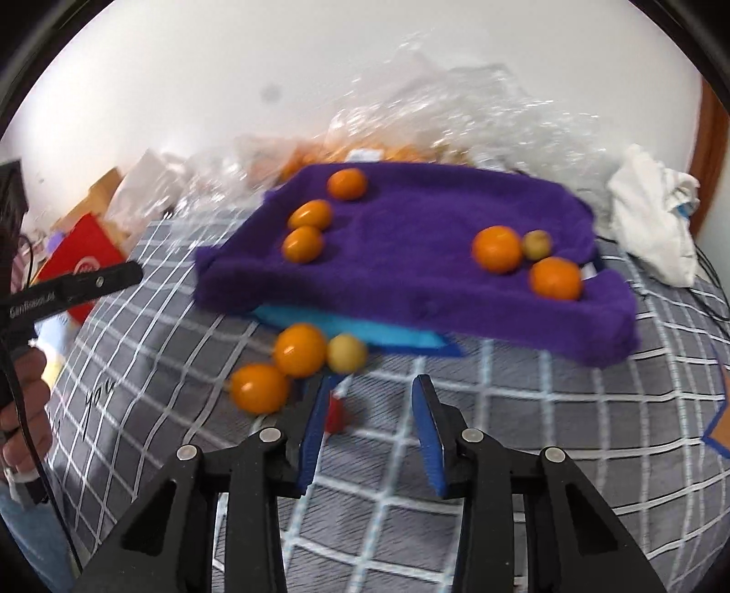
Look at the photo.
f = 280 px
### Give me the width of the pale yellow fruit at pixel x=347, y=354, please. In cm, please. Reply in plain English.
The width of the pale yellow fruit at pixel x=347, y=354 is 2.5 centimetres.

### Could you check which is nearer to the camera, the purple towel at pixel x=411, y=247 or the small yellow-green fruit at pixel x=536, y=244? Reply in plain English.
From the camera's viewpoint, the closer of the purple towel at pixel x=411, y=247 and the small yellow-green fruit at pixel x=536, y=244 is the small yellow-green fruit.

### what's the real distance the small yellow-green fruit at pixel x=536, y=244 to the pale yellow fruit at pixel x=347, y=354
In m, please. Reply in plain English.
The Euclidean distance from the small yellow-green fruit at pixel x=536, y=244 to the pale yellow fruit at pixel x=347, y=354 measures 0.176 metres.

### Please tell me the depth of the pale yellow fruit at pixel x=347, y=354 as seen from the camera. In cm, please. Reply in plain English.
The depth of the pale yellow fruit at pixel x=347, y=354 is 16.5 centimetres.

